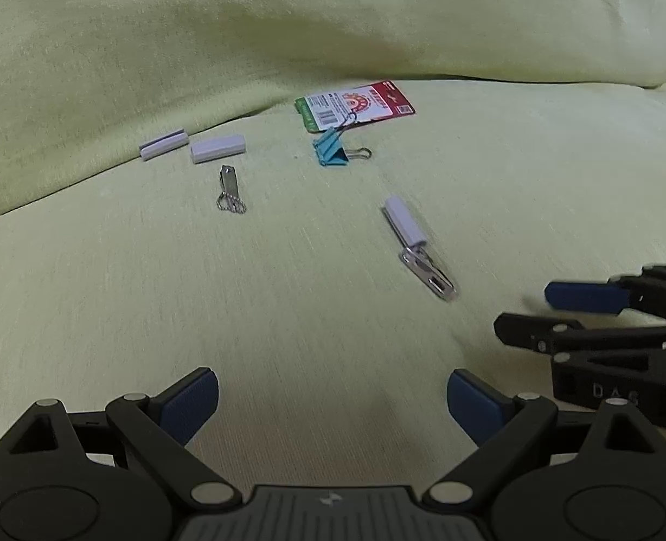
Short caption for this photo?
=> Small items on pale green fabric
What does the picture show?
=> Black gripper jaws in front of a pale green cloth with a few small items on it, including lavender pieces, metal clippers and a red, white and green packet.
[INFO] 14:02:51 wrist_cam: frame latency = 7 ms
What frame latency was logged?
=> 7 ms
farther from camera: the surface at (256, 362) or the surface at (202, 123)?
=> the surface at (202, 123)
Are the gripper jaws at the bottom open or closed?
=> Open
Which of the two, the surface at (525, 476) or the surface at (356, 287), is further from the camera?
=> the surface at (356, 287)
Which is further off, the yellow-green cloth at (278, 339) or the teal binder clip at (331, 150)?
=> the teal binder clip
